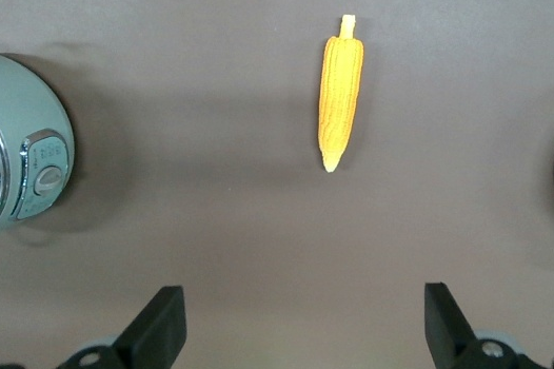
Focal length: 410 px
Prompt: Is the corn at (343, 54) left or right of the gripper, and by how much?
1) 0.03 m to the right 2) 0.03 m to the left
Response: 1

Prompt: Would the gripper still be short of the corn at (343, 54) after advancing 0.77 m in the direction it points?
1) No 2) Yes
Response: 1

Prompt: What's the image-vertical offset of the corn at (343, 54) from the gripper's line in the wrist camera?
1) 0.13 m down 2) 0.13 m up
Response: 2

